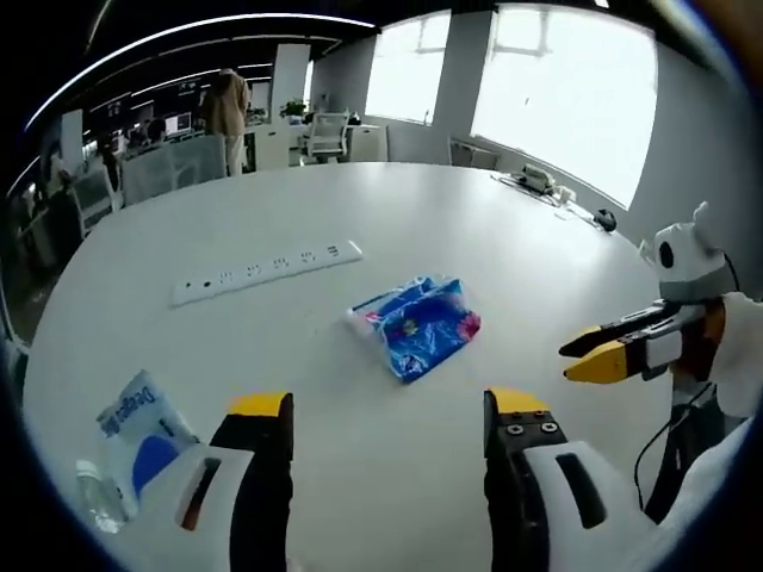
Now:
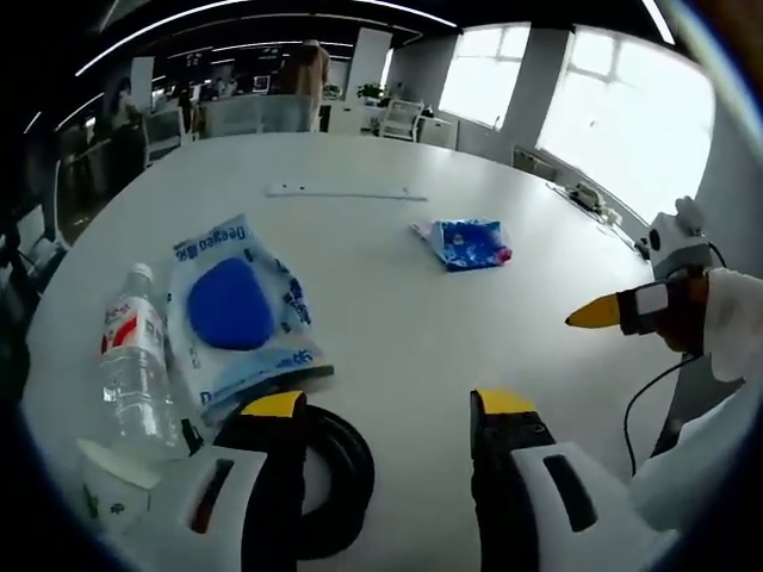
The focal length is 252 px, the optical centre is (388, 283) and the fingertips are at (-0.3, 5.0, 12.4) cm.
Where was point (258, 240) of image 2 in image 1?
[167, 401]
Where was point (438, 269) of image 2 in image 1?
[389, 385]
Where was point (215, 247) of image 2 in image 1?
[130, 417]
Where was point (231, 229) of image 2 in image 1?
[137, 394]
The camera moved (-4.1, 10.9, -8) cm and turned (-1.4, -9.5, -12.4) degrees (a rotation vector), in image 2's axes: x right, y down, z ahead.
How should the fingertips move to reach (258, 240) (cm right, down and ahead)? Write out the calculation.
Same point in image 1: (167, 401)
Lens distortion: too large to triangulate
Depth: about 25.1 cm
Right of the camera: about -14.5 cm
Down from the camera: about -4.8 cm
Offset = (right, down, depth) - fingertips = (-14.5, -4.8, 25.1) - (-0.3, 5.0, 12.4) = (-14.2, -9.8, 12.7) cm
Is that point where the fingertips would close? no
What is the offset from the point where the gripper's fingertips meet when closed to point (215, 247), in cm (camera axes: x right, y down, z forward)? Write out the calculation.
Same point in image 1: (130, 417)
Lens distortion: too large to triangulate
Depth: about 22.8 cm
Right of the camera: about -19.1 cm
Down from the camera: about -4.0 cm
Offset = (right, down, depth) - fingertips = (-19.1, -4.0, 22.8) - (-0.3, 5.0, 12.4) = (-18.8, -9.0, 10.4) cm
Is that point where the fingertips would close? no
